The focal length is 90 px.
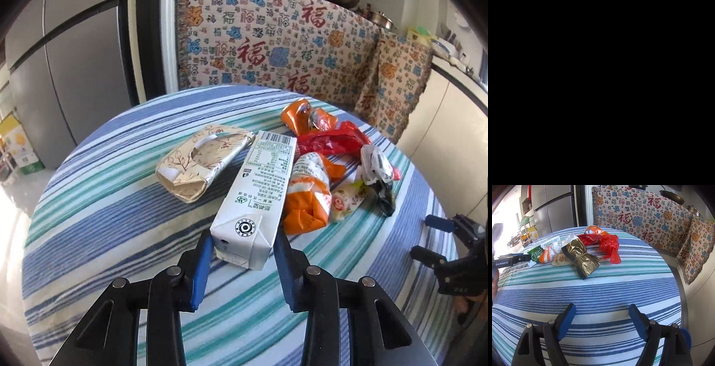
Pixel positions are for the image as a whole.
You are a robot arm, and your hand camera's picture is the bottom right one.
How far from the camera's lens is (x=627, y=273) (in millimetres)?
169

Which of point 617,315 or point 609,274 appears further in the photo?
point 609,274

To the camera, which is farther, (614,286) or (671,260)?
(671,260)

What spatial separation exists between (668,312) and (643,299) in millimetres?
59

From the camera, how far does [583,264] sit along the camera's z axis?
15.1 centimetres

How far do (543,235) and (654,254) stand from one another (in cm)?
152.3

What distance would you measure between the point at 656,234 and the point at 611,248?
729 mm

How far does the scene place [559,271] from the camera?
0.172 metres

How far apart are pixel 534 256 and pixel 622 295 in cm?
24.8

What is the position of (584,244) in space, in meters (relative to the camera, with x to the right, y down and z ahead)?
(-0.047, -0.099, 0.211)

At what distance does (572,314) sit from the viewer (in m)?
0.099

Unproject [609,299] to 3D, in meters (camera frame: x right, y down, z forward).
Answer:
(0.011, 0.029, 0.132)

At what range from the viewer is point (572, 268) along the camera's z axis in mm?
178

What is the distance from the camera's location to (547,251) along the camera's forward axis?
0.588 ft

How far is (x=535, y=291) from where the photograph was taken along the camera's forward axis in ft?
0.451

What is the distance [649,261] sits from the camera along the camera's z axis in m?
0.204

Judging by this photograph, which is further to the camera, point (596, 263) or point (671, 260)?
point (671, 260)
